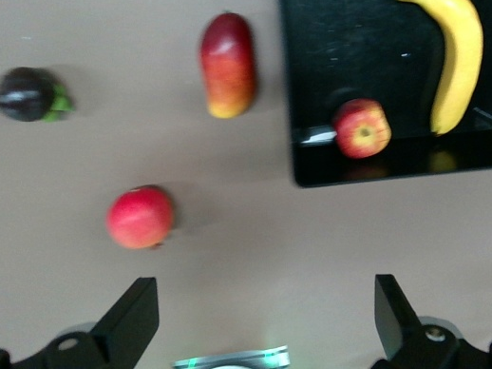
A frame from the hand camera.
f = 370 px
The horizontal direction the banana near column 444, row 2 must move in the image to reach the apple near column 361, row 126 is left.
The gripper lines up with the oblong red mango-like fruit near column 226, row 48 by moving to the left.
The correct sideways move for the gripper to line up with the box near column 357, row 43 is to the right.
Looking at the image, the banana is positioned relative to the apple in this vertical direction: up.
